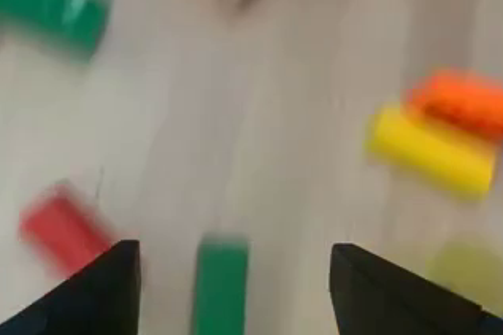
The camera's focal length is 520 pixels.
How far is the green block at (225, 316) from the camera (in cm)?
25.5
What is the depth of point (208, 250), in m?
0.259
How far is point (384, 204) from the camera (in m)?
0.300
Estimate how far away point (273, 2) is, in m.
0.325
